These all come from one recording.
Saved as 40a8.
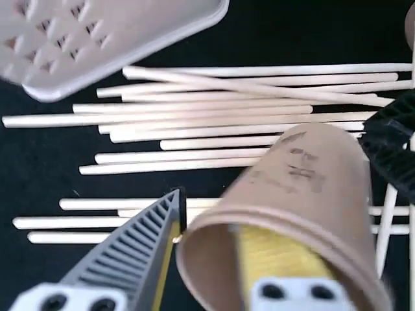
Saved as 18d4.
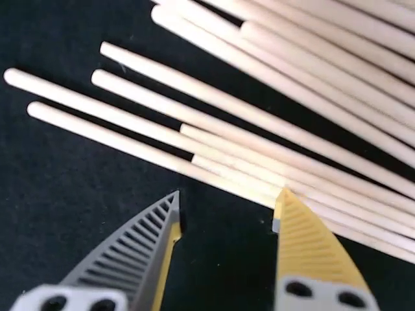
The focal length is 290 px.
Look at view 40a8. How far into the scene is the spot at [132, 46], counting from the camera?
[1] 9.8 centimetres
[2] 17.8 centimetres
[2] 17.8 centimetres
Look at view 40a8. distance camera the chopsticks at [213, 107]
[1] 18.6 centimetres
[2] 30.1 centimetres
[1] 18.6 centimetres
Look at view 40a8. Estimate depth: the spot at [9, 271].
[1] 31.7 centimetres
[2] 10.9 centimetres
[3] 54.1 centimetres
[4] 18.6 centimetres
[4] 18.6 centimetres
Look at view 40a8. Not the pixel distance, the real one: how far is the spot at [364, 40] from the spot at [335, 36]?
2.0 centimetres
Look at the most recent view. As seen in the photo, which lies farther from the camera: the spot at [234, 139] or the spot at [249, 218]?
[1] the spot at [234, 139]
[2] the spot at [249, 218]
[2] the spot at [249, 218]
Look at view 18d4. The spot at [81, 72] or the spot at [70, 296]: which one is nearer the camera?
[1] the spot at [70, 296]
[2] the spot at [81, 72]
[1] the spot at [70, 296]
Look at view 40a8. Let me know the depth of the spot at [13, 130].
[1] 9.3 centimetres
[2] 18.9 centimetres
[2] 18.9 centimetres
